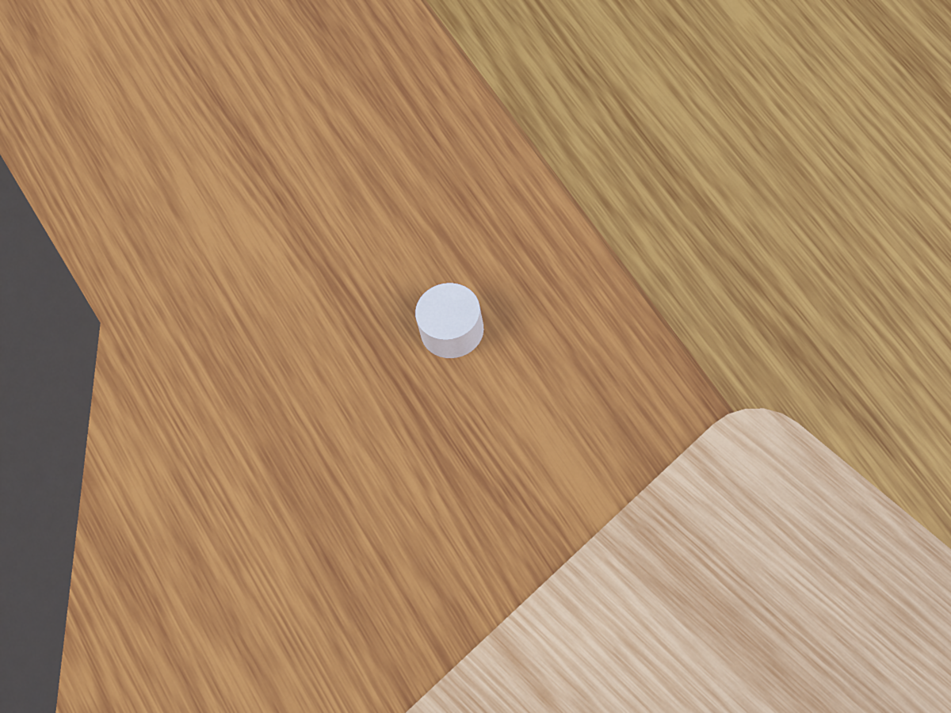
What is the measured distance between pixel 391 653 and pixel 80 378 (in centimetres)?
15.1

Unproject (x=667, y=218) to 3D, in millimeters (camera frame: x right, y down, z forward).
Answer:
(162, -116, 1479)

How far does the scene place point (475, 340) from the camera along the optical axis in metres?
0.521

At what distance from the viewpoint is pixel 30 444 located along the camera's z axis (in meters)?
0.334

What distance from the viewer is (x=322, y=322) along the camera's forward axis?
1.753ft

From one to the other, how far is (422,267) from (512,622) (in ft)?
0.390

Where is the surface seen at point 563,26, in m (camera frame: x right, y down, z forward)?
(0.080, -0.298, 1.587)

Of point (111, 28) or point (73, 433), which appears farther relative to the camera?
point (111, 28)

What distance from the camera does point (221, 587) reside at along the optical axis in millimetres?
496

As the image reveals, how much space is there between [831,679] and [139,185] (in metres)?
0.266

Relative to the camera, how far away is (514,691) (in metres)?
0.472

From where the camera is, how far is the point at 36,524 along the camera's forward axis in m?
0.335

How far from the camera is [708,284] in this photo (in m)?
1.445

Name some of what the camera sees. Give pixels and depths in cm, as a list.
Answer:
- cap (449, 320): 51.6 cm

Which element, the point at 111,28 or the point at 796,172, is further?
the point at 796,172

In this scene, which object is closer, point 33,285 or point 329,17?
point 33,285

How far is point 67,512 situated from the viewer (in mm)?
353

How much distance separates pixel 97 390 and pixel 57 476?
18.6 cm
